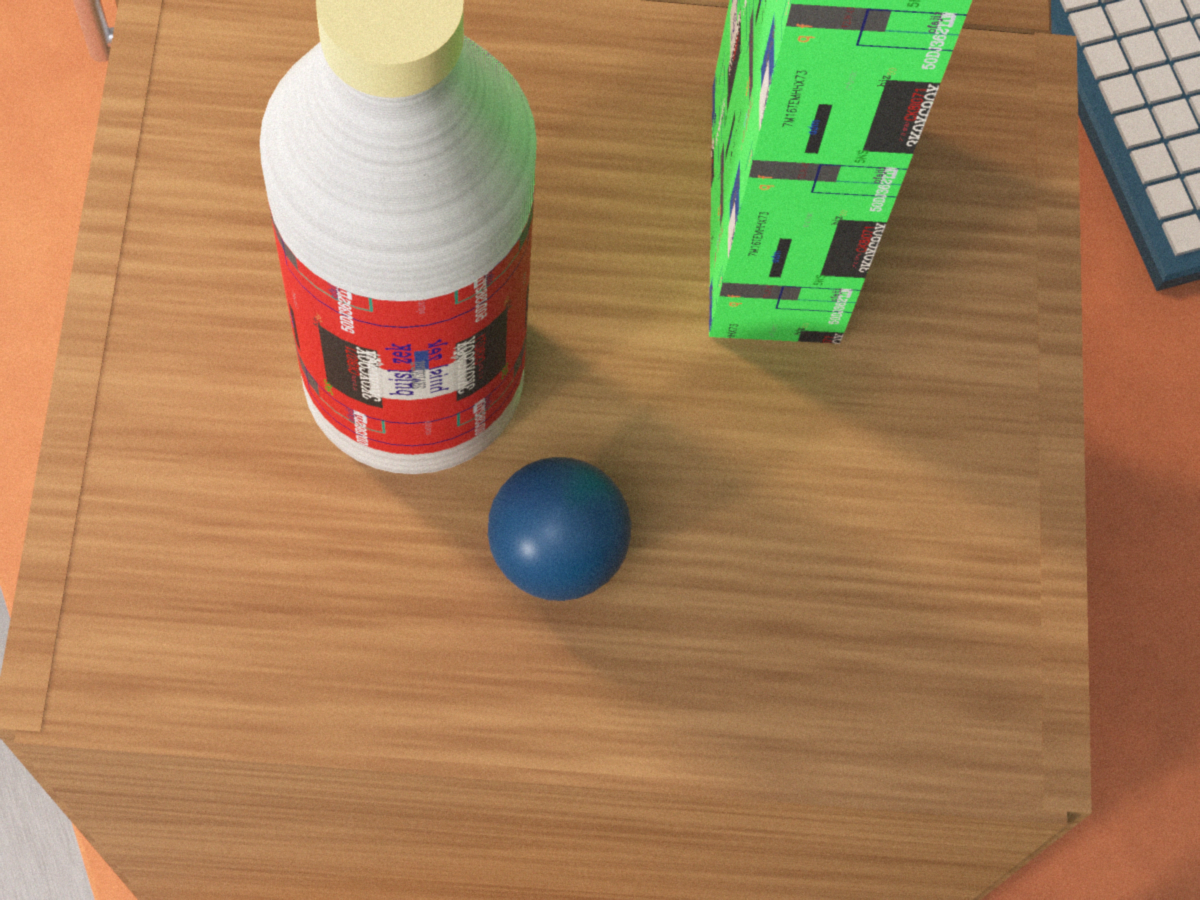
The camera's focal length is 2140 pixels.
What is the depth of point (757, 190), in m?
0.537
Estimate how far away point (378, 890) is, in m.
0.739
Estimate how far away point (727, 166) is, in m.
0.588
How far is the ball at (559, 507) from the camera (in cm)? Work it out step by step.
Physical span ≈ 3.8 cm
Opposite edges: (559, 457), (559, 600)
Apparent span = 600 - 457 = 143 px
Depth = focal length · physical span / apparent span = 2140 · 3.8 / 143 = 56.9 cm
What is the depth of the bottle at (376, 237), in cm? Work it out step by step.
Physical span ≈ 6.0 cm
Opposite edges: (275, 237), (531, 237)
Apparent span = 531 - 275 = 256 px
Depth = focal length · physical span / apparent span = 2140 · 6.0 / 256 = 50.2 cm
